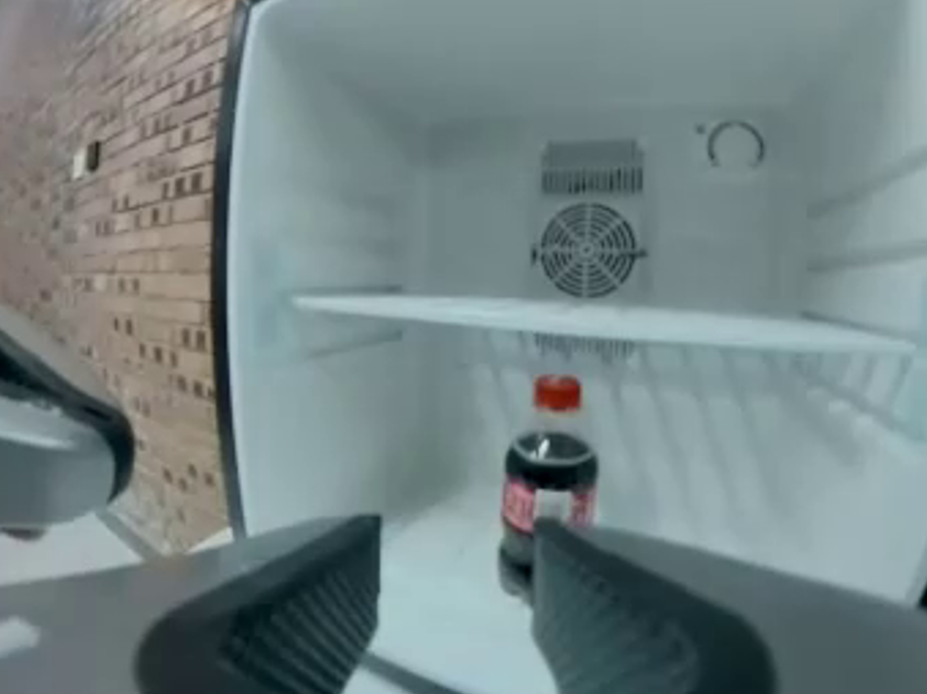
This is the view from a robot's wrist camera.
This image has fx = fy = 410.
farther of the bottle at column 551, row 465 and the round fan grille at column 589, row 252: round fan grille
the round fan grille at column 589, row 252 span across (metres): 0.08
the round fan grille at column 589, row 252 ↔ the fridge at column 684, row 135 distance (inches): 5
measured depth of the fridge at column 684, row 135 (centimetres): 30
